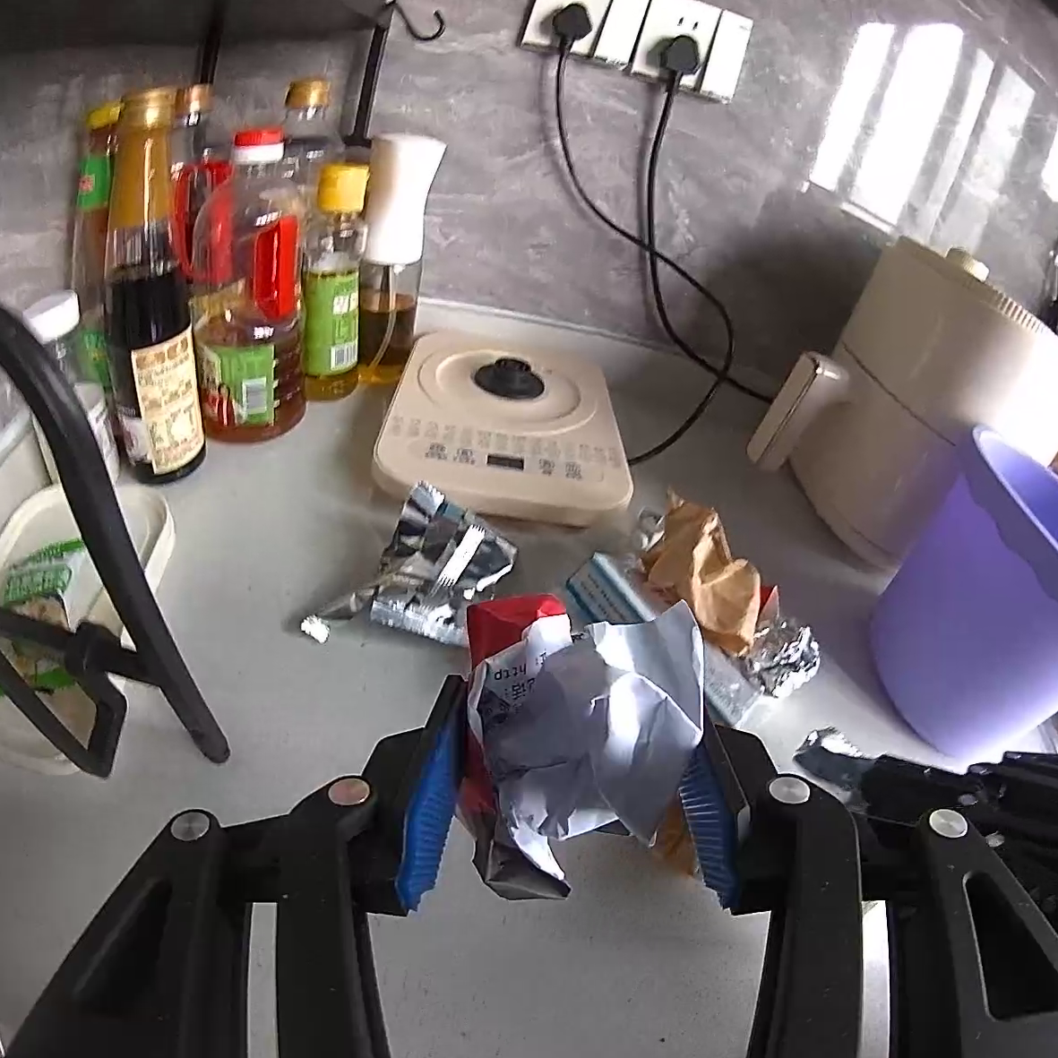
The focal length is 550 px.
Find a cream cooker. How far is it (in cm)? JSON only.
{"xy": [509, 425], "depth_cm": 38.3}
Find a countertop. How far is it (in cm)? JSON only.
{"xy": [567, 1007], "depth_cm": 16.2}
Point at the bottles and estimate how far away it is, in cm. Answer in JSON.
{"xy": [245, 281], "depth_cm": 27.4}
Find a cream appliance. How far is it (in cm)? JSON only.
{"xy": [934, 380], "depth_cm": 32.1}
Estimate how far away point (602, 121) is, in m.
0.353
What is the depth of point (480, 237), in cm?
42.4
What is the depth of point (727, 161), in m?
0.378
